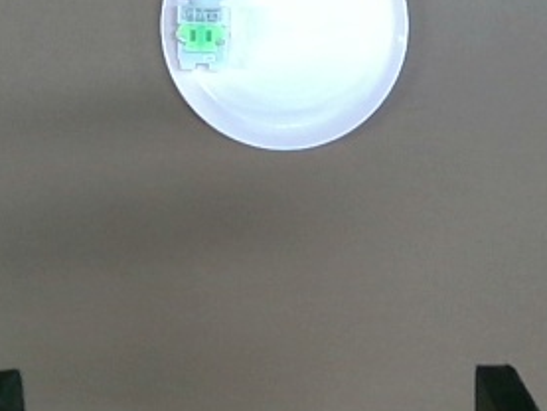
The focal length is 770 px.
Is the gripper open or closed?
The gripper is open, with its two dark fingers far apart.
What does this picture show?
A round white plate holding a small green and clear plastic piece sits on a plain brownish-grey surface, with two dark gripper fingertips at the bottom corners.
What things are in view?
White plate, green and clear plastic piece, brownish-grey surface, two dark gripper fingers
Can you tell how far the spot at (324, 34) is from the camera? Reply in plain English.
Around 0.57 m.
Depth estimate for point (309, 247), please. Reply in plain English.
About 0.62 m.
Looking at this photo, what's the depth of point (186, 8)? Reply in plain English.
Estimated at 0.55 m.
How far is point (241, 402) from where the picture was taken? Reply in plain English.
Somewhere near 0.66 m.
